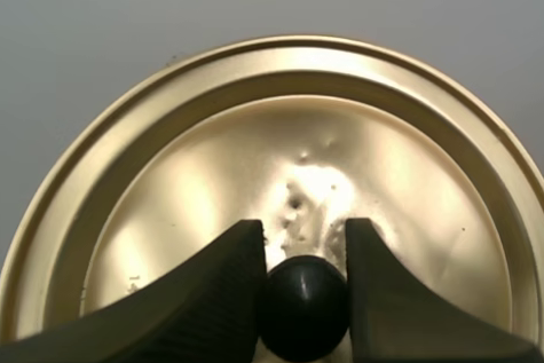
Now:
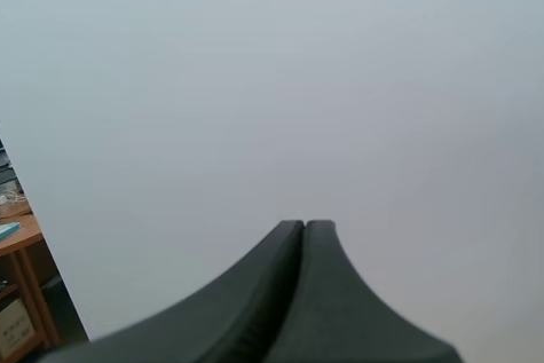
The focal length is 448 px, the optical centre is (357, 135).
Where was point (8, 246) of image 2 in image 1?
out of view
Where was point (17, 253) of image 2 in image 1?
out of view
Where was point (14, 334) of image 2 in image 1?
out of view
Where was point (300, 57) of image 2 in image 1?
[53, 92]
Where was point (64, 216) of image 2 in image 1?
out of view
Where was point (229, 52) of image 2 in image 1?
out of view
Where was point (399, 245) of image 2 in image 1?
hidden
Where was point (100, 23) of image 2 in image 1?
out of view
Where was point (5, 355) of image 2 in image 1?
out of view
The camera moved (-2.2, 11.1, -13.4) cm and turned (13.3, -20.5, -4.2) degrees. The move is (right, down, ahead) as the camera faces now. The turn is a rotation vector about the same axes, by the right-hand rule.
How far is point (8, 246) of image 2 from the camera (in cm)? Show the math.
Match in image 1: out of view, so can't triangulate
Depth ≈ 142.8 cm
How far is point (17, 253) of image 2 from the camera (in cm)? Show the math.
Match in image 1: out of view, so can't triangulate
Depth ≈ 169.3 cm
